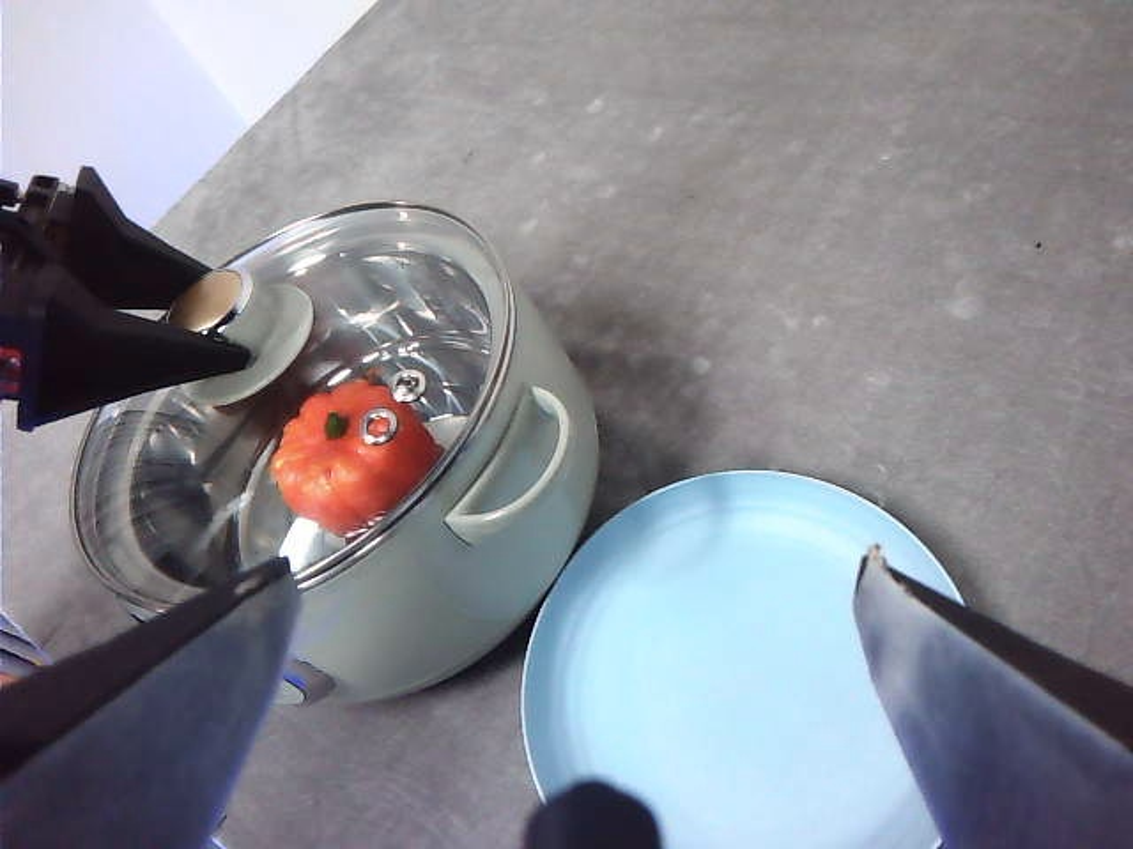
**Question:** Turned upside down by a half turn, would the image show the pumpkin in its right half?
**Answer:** Yes.

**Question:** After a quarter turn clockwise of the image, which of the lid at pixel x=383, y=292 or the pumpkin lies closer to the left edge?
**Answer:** The pumpkin.

